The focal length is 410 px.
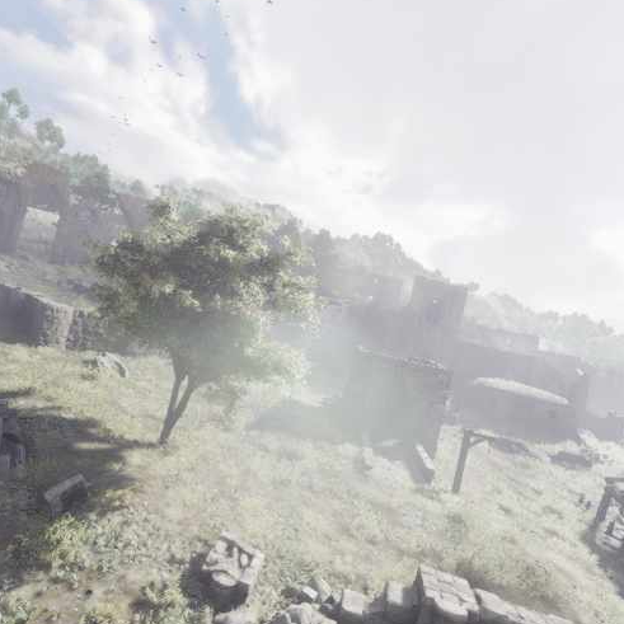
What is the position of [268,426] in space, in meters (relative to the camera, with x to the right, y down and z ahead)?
(-2.12, 5.88, 21.17)

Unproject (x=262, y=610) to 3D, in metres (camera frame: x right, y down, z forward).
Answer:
(-1.16, 7.27, 10.11)

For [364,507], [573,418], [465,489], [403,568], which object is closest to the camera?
[403,568]

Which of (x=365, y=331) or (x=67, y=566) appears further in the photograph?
(x=365, y=331)

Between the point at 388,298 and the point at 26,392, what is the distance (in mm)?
53098

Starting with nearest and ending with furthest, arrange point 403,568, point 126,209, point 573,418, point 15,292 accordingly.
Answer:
point 403,568
point 15,292
point 573,418
point 126,209

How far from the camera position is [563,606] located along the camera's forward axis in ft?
42.6

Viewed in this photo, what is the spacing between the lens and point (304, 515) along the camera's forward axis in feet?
48.0

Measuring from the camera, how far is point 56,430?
15292mm

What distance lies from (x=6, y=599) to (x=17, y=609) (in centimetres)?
36

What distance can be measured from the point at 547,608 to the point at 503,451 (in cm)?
1864

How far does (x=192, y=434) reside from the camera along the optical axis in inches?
712

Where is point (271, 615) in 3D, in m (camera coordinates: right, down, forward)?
(-0.93, 7.32, 9.99)

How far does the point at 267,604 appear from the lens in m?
10.4

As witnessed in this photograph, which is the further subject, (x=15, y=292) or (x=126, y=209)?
(x=126, y=209)

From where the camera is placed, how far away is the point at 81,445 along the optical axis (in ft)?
48.7

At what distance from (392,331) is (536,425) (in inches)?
670

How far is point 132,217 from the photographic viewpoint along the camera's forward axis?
168ft

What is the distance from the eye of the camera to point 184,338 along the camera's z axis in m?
14.6

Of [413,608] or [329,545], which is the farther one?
[329,545]

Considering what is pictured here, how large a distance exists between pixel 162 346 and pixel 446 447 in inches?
847

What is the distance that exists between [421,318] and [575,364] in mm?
36328

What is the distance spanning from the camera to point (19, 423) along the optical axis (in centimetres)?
1511
